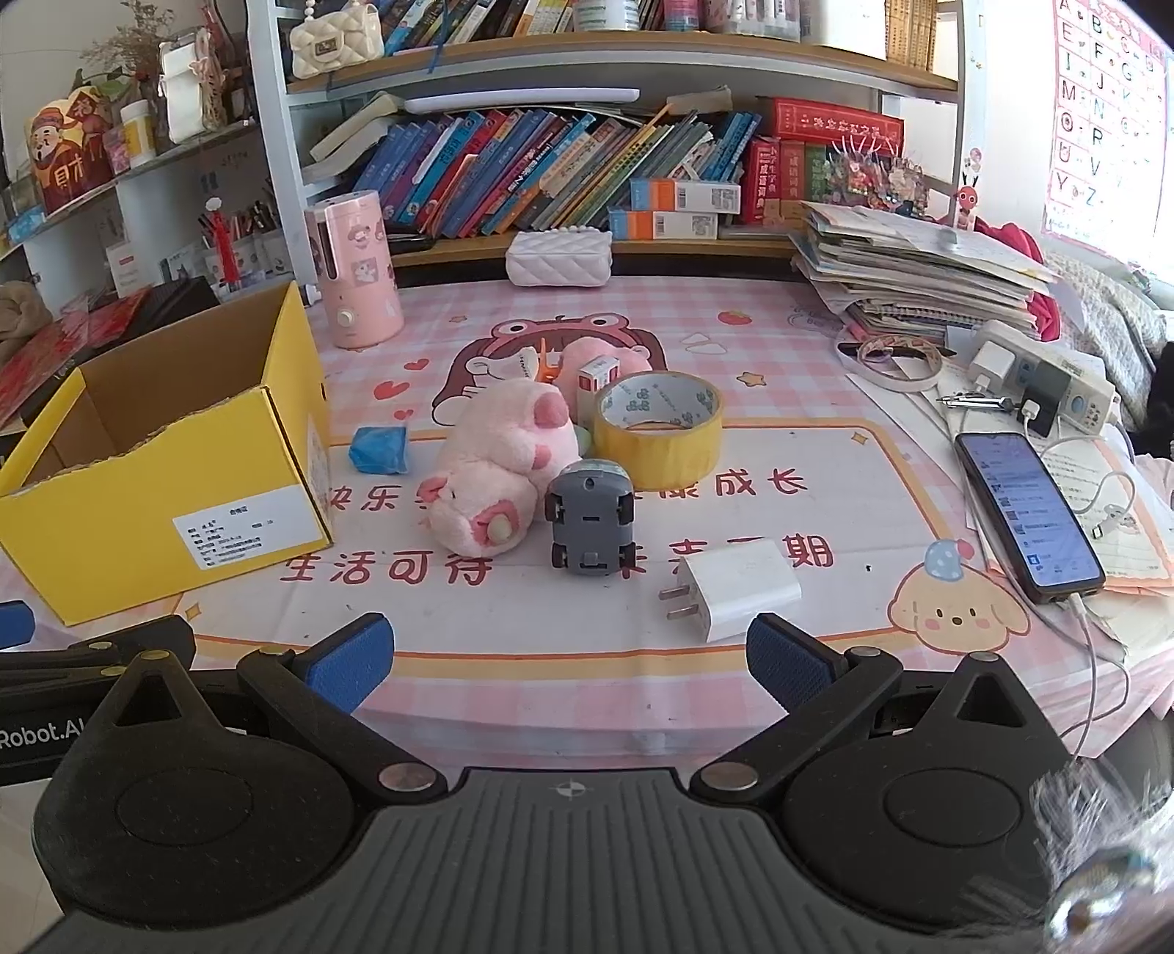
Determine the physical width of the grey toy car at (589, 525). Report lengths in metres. Approx. 0.042 m.
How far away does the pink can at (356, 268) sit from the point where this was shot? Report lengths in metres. Approx. 0.490 m.
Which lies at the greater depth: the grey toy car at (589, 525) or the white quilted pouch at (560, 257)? The white quilted pouch.
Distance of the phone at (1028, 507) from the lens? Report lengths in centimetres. Approx. 27.8 cm.
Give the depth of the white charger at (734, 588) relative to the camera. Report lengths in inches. Approx. 9.7 in.
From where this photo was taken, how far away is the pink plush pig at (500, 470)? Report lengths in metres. Approx. 0.283 m.
